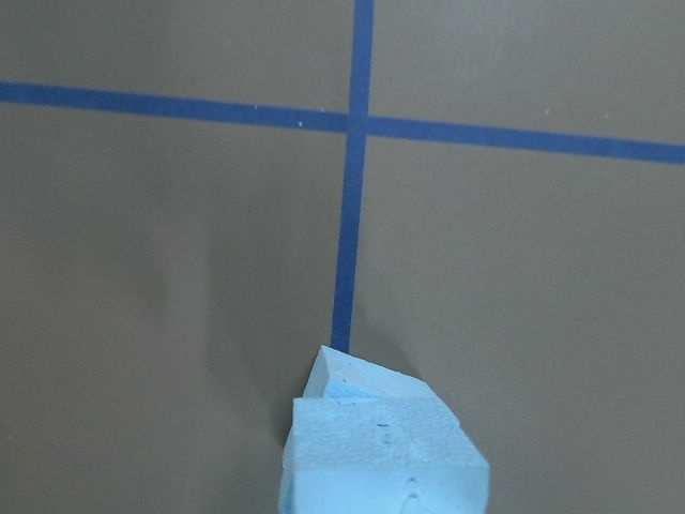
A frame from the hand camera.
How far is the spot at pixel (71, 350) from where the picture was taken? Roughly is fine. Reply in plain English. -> Approximately 241 mm.
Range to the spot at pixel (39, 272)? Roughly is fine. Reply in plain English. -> Around 238 mm.
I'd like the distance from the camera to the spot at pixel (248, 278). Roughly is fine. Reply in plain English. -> Somewhere near 243 mm.
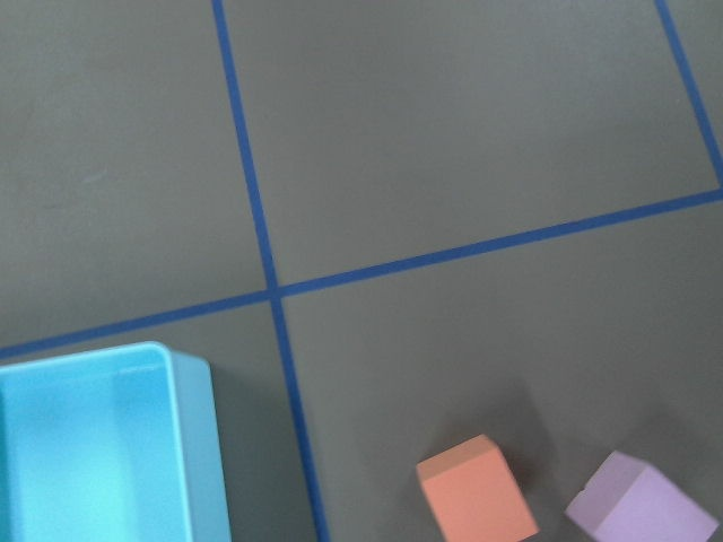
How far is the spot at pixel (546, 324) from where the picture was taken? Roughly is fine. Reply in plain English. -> Approximately 435 mm.
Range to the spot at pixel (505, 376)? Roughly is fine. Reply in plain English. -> Around 430 mm.
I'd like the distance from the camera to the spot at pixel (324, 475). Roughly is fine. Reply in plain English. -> Somewhere near 425 mm.
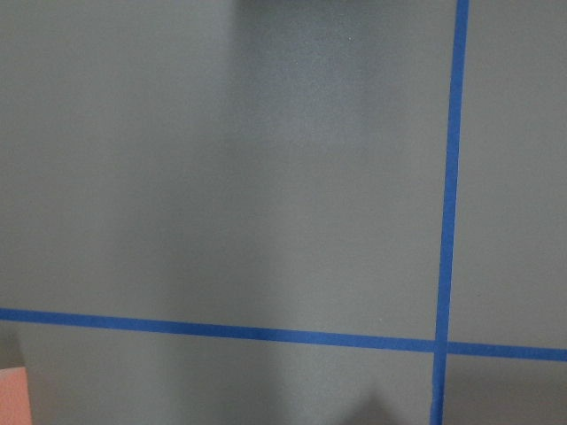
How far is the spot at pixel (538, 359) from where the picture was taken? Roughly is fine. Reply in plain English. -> Approximately 326 mm.
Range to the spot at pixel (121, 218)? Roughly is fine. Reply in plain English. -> Around 338 mm.
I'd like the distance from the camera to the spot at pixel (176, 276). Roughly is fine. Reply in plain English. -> Somewhere near 336 mm.
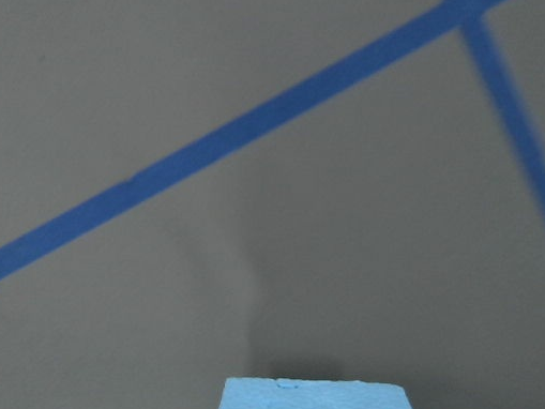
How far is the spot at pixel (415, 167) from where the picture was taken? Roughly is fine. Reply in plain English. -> Approximately 183 mm.
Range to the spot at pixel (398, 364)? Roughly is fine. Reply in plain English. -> Around 185 mm.
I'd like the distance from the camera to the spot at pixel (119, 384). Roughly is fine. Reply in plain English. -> Somewhere near 180 mm.
